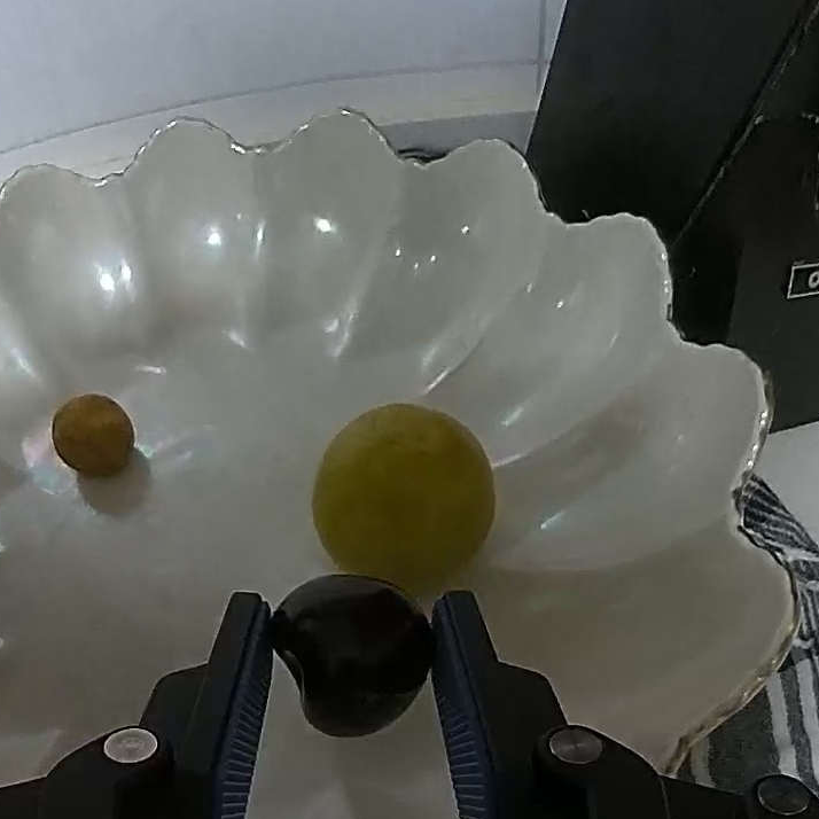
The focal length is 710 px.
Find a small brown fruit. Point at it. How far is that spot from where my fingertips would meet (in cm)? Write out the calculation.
Where the fingertips would meet: at (357, 616), depth ≈ 12.9 cm
Small brown fruit: at (94, 434), depth ≈ 21.5 cm
Forward = object depth − fingertip depth = 21.5 − 12.9 = 8.6 cm
Right of the fingertips ≈ -8.3 cm
Down from the fingertips ≈ -3.2 cm
Total distance = √(forward² + right² + down²) = √(8.6² + (-8.3)² + (-3.2)²) = 12.4 cm
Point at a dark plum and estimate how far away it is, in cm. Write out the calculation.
Location: (355, 655)
Opposite edges: (295, 679), (426, 616)
Apparent span = √((426 − 295)² + (679 − 616)²) = 145 px
Physical span ≈ 2.5 cm
Depth = focal length × physical span / apparent span = 710 × 2.5 / 145 = 12.2 cm
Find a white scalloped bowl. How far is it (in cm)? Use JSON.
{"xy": [570, 343], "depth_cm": 20.7}
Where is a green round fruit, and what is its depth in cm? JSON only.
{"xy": [404, 492], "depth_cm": 17.0}
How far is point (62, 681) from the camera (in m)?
0.180
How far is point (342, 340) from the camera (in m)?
0.253
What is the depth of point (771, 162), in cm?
15.5
